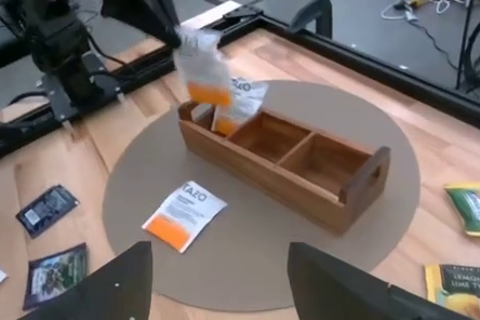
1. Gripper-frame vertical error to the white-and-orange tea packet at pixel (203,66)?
up by 5.5 cm
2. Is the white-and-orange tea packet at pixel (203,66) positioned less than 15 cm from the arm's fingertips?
nope
